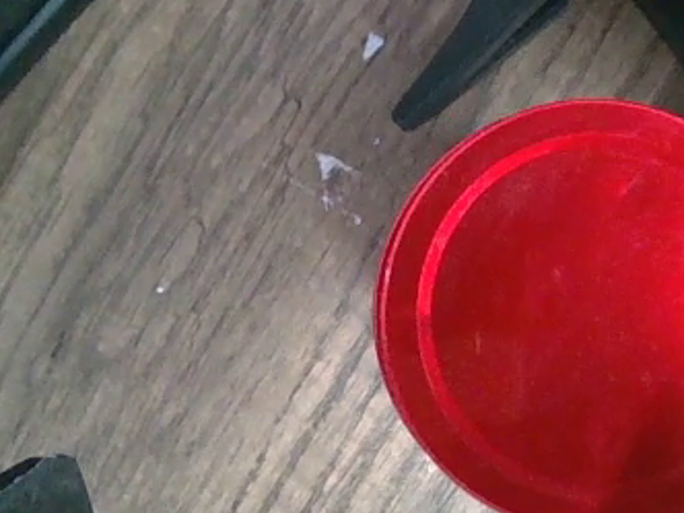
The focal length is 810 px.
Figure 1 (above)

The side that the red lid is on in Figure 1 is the right.
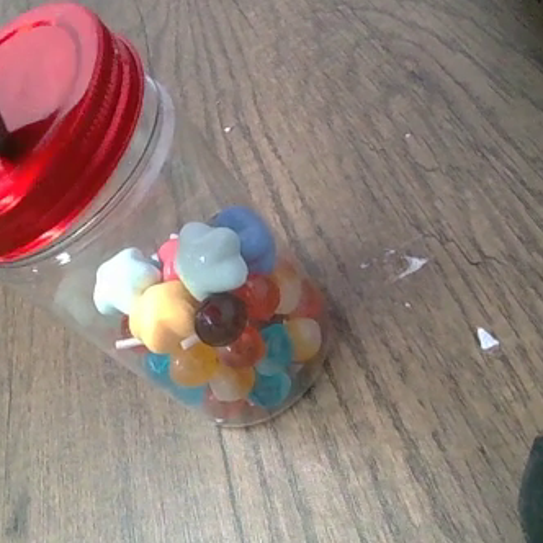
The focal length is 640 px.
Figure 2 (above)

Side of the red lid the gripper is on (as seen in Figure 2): right
